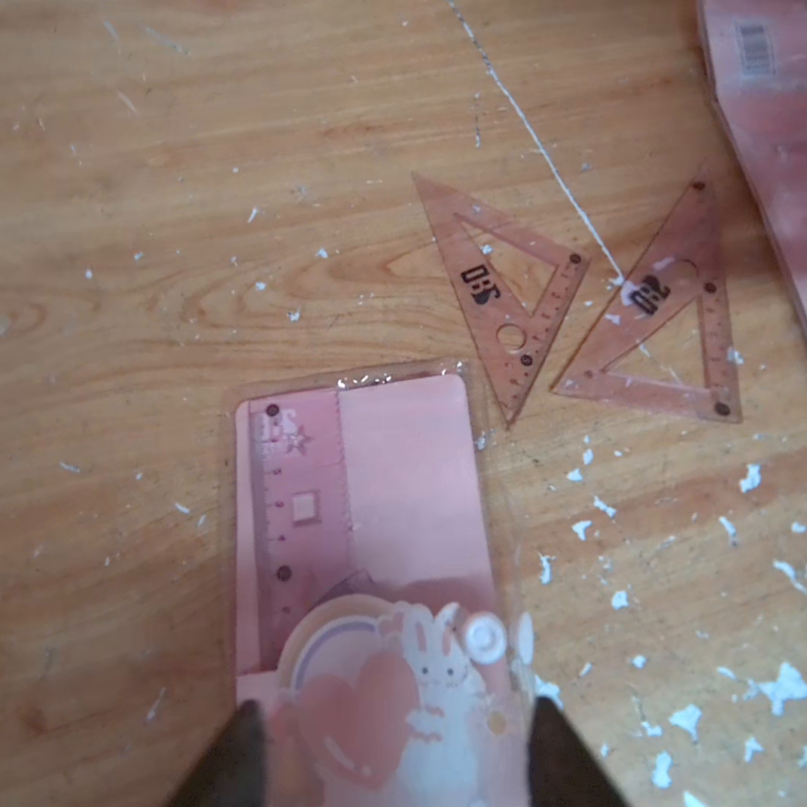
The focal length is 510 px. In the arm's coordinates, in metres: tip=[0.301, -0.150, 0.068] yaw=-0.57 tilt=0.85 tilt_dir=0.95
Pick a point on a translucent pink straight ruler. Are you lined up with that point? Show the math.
Translucent pink straight ruler: at (297, 510)
Going straight down, the gripper lands at: (379, 700)
Error right in the image: about -0.027 m
Error up in the image: about 0.052 m
Image right, in the arm's axes = (cos(yaw), sin(yaw)) = (cos(-0.57), sin(-0.57)) = (0.842, -0.540)
Image up, in the arm's axes = (-sin(yaw), cos(yaw)) = (0.540, 0.842)
Move = error right * image right + error up * image up = -0.027 * (0.842, -0.540) + 0.052 * (0.540, 0.842) = (0.005, 0.058) m
Goal = tip + move = (0.301, -0.150) + (0.005, 0.058) = (0.306, -0.092) m
Distance to move = sqrt(0.005^2 + 0.058^2) = 0.058 m
Lined up (within 0.02 m)? 0.058 >= 0.02, so no
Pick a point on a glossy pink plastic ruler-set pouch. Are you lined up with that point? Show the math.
Glossy pink plastic ruler-set pouch: at (365, 547)
Going straight down, the gripper lands at: (379, 700)
Error right in the image: about -0.005 m
Error up in the image: about 0.041 m
Image right, in the arm's axes = (cos(yaw), sin(yaw)) = (cos(-0.57), sin(-0.57)) = (0.842, -0.540)
Image up, in the arm's axes = (-sin(yaw), cos(yaw)) = (0.540, 0.842)
Move = error right * image right + error up * image up = -0.005 * (0.842, -0.540) + 0.041 * (0.540, 0.842) = (0.018, 0.037) m
Goal = tip + move = (0.301, -0.150) + (0.018, 0.037) = (0.319, -0.113) m
Distance to move = sqrt(0.018^2 + 0.037^2) = 0.041 m
Lined up (within 0.02 m)? 0.041 >= 0.02, so no
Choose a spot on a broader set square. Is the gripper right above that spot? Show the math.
Broader set square: at (670, 336)
Going straight down, the gripper lands at: (379, 700)
Error right in the image: about 0.107 m
Error up in the image: about 0.115 m
Image right, in the arm's axes = (cos(yaw), sin(yaw)) = (cos(-0.57), sin(-0.57)) = (0.842, -0.540)
Image up, in the arm's axes = (-sin(yaw), cos(yaw)) = (0.540, 0.842)
Move = error right * image right + error up * image up = 0.107 * (0.842, -0.540) + 0.115 * (0.540, 0.842) = (0.152, 0.039) m
Goal = tip + move = (0.301, -0.150) + (0.152, 0.039) = (0.453, -0.111) m
Distance to move = sqrt(0.152^2 + 0.039^2) = 0.157 m
Lined up (within 0.02 m)? 0.157 >= 0.02, so no
